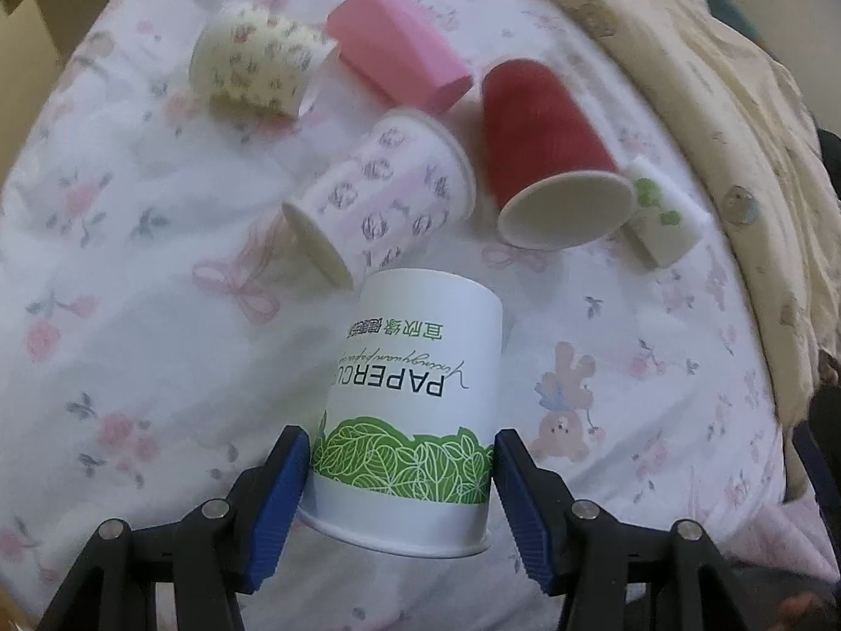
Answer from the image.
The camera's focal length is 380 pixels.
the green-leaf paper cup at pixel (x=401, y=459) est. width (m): 0.050
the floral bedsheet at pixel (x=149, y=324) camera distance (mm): 153
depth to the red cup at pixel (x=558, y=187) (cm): 16.9
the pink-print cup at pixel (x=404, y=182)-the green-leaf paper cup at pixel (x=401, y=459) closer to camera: green-leaf paper cup
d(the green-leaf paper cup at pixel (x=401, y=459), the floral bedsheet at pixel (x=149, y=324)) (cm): 14.0
